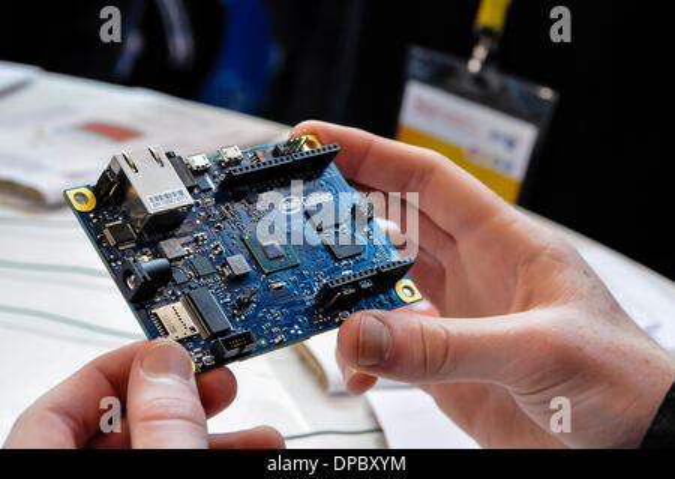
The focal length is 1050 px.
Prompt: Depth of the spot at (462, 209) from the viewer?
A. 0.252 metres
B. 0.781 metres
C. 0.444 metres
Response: C. 0.444 metres

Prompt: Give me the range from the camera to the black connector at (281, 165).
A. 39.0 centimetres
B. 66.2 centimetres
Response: A. 39.0 centimetres

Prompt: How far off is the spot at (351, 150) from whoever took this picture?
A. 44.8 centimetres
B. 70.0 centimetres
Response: A. 44.8 centimetres

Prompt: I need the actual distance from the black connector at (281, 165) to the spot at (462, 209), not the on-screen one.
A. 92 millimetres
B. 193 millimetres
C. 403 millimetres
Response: A. 92 millimetres

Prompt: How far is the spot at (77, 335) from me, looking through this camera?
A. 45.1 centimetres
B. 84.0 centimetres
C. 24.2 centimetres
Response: A. 45.1 centimetres

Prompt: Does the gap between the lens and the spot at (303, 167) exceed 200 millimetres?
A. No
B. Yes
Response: B. Yes

